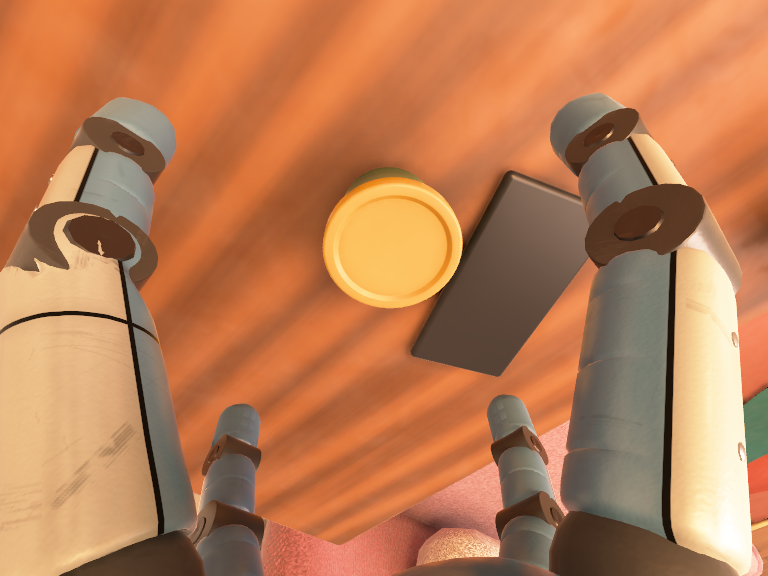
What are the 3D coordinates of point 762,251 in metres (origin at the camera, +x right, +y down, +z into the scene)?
(0.242, -0.023, 0.236)

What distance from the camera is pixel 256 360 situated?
0.877ft

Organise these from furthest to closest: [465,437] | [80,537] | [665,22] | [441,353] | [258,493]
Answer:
1. [258,493]
2. [465,437]
3. [441,353]
4. [665,22]
5. [80,537]

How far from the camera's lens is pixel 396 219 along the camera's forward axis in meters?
0.162

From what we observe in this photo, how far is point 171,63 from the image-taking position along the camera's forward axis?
16.6cm

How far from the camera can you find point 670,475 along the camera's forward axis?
0.130 feet

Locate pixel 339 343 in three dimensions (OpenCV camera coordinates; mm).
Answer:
(-32, 39, 262)

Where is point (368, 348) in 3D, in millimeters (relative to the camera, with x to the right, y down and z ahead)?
(-11, 44, 266)

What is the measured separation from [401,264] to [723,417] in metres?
0.139

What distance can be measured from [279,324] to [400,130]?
0.478ft

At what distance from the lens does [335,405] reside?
11.74 inches

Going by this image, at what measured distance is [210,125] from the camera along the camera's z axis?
181 mm

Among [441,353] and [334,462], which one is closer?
[441,353]

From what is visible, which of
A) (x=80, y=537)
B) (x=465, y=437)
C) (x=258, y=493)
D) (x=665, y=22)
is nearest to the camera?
(x=80, y=537)

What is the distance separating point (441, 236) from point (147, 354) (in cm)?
13.4

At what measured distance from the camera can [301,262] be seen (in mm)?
225

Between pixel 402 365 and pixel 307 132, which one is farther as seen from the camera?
pixel 402 365

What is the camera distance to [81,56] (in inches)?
6.42

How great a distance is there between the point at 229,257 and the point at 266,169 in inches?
2.36

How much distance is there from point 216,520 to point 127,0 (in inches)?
7.95

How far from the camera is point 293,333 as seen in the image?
0.837ft

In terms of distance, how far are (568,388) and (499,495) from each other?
95.0 cm

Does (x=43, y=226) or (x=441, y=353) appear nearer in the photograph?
(x=43, y=226)
